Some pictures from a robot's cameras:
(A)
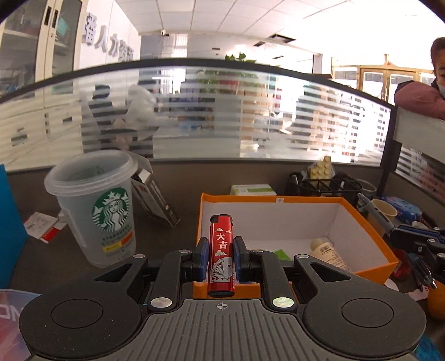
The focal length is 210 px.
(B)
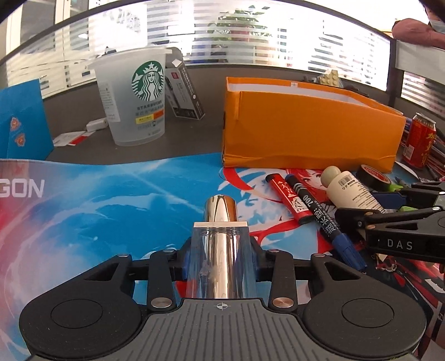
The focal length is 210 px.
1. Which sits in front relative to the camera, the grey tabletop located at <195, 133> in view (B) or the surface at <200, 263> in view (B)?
The surface at <200, 263> in view (B)
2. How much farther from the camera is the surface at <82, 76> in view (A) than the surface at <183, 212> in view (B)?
11.1 cm
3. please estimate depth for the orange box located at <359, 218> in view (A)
About 32.0 cm
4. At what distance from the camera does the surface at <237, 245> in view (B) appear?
About 10.9 cm
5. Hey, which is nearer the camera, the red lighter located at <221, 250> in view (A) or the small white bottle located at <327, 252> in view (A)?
The red lighter
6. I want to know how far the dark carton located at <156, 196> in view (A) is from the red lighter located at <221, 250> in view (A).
About 26.0 cm
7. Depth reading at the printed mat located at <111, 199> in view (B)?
About 22.4 cm
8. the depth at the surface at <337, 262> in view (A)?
About 28.7 cm
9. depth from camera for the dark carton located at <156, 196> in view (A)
About 36.3 cm
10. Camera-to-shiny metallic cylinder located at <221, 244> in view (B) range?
About 10.9 cm
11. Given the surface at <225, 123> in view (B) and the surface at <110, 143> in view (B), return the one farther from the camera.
The surface at <110, 143> in view (B)
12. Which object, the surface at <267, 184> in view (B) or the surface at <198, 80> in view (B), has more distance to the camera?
The surface at <198, 80> in view (B)
